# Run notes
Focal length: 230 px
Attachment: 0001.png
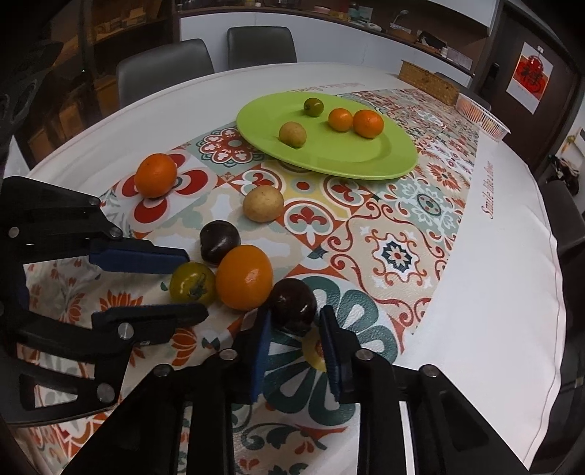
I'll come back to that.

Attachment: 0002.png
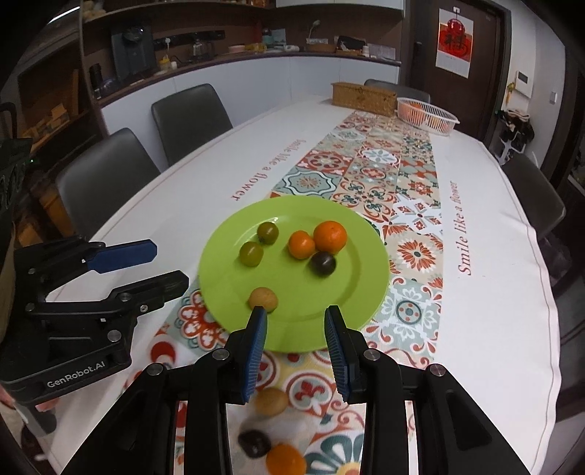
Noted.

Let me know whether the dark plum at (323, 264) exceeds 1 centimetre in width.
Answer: yes
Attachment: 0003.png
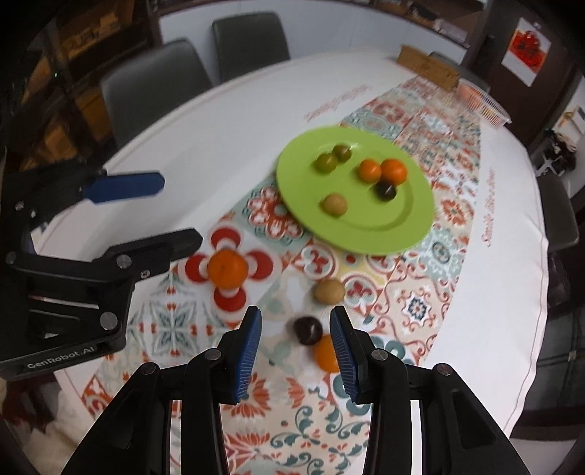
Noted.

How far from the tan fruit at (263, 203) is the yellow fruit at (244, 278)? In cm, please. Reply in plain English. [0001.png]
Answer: Straight line: 5.7 centimetres.
